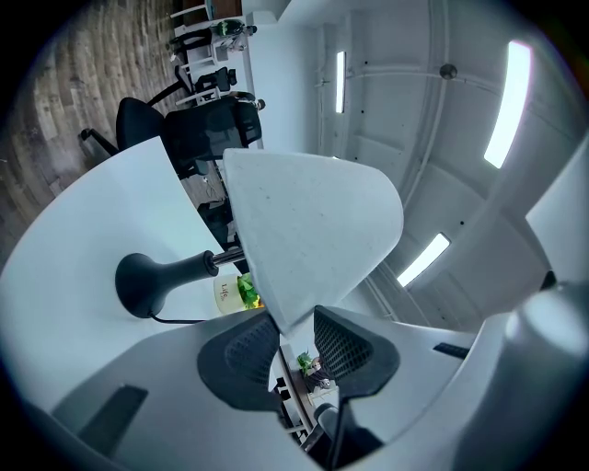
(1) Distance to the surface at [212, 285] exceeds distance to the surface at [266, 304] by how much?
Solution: About 29.2 cm further away.
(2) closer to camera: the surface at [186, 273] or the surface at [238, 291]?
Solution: The surface at [186, 273] sits closer.
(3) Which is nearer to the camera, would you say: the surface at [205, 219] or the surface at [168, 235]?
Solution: The nearer one is the surface at [168, 235].
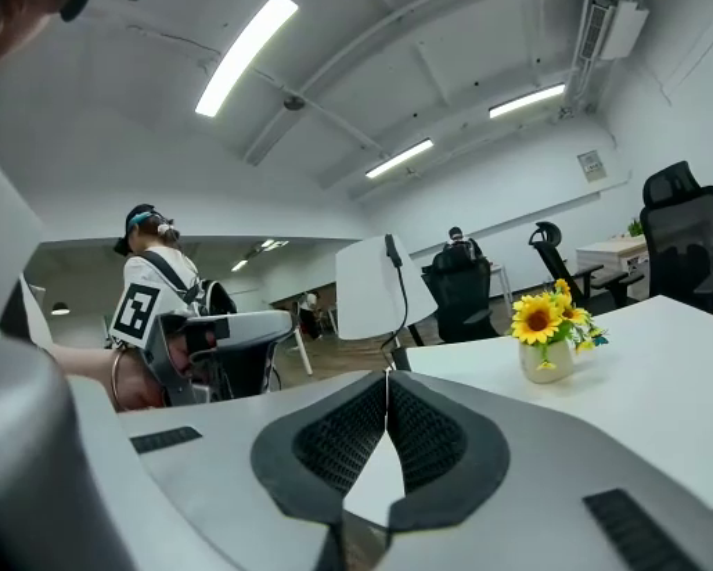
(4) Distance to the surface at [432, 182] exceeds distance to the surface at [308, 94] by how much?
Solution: About 179.8 cm further away.
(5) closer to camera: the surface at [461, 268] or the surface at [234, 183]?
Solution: The surface at [461, 268] sits closer.
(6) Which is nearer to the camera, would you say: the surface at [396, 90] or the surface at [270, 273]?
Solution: The nearer one is the surface at [396, 90].
